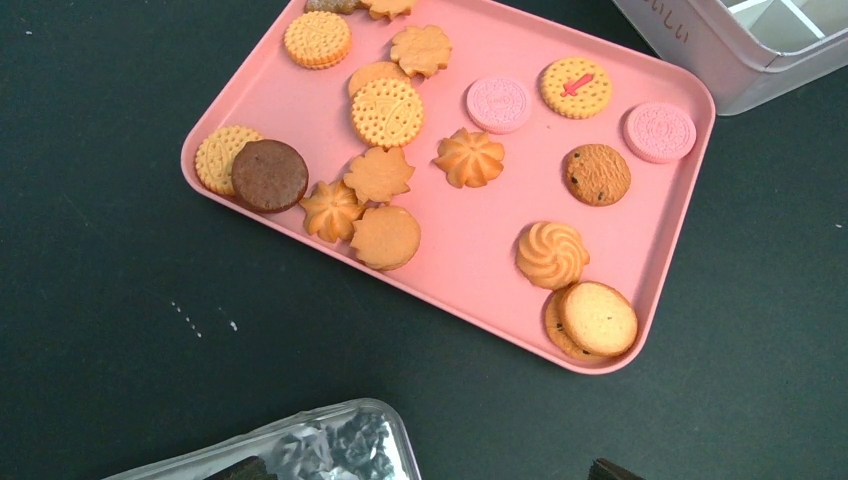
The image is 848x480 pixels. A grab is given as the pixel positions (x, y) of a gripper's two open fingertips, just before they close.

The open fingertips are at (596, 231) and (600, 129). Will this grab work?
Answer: Yes

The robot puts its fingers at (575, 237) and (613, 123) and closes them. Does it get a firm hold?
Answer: No

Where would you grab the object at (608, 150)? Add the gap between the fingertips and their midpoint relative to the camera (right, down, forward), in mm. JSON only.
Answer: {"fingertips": [[587, 219], [604, 138]], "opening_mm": 60, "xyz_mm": [108, -42, 278]}

